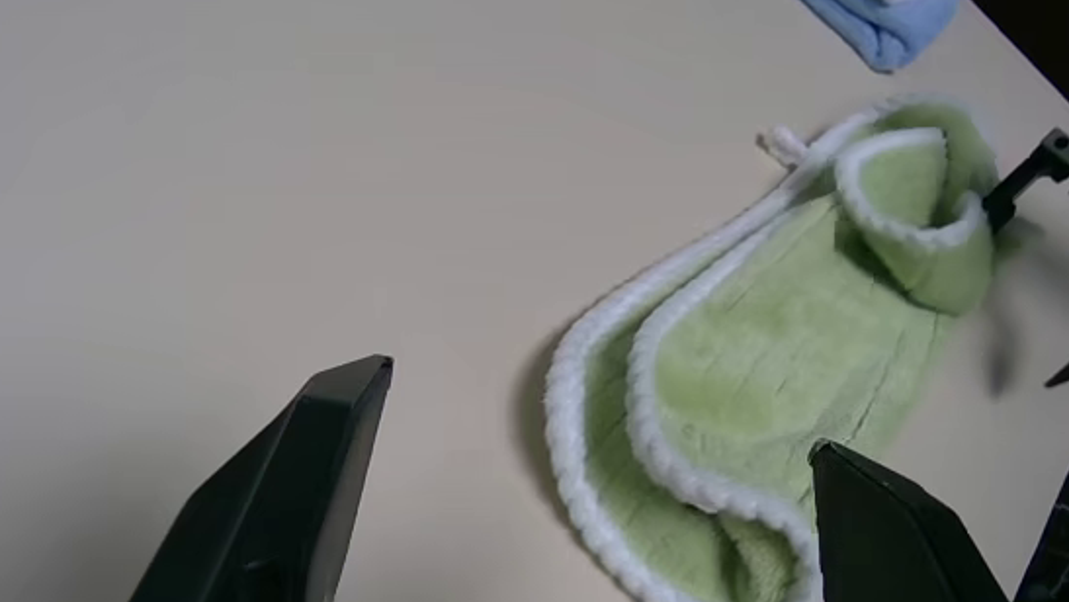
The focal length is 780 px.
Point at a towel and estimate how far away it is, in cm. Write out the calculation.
Position in the image: (776, 337)
Edges: (646, 273), (902, 416)
Size in pixels = √((902 − 646)² + (416 − 273)²) = 293 px
True size ≈ 11.4 cm
Depth = focal length × true size ÷ size in pixels = 780 × 11.4 ÷ 293 = 30.3 cm
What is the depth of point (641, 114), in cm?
35.5
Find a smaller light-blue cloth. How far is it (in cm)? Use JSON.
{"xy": [888, 36], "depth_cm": 49.3}
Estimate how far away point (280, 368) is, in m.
0.219
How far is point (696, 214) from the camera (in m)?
0.337
